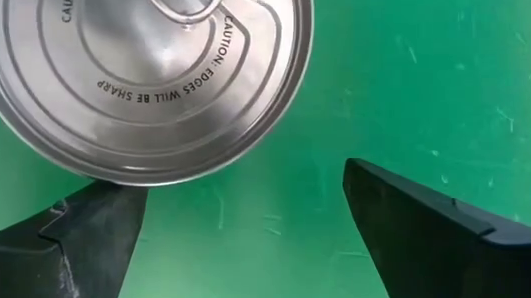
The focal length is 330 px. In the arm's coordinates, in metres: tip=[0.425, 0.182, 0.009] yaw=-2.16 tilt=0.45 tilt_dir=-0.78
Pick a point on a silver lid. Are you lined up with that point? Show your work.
Silver lid: at (139, 95)
Going straight down, the gripper lands at: (247, 173)
Error right in the image: about -0.036 m
Error up in the image: about 0.024 m
Image right, in the arm's axes = (cos(yaw), sin(yaw)) = (cos(-2.16), sin(-2.16)) = (-0.556, -0.831)
Image up, in the arm's axes = (-sin(yaw), cos(yaw)) = (0.831, -0.556)
Move = error right * image right + error up * image up = -0.036 * (-0.556, -0.831) + 0.024 * (0.831, -0.556) = (0.040, 0.017) m
New position = tip + move = (0.425, 0.182) + (0.040, 0.017) = (0.465, 0.199) m
Distance to move = sqrt(0.040^2 + 0.017^2) = 0.043 m
Lined up (within 0.02 m)? 0.043 >= 0.02, so no
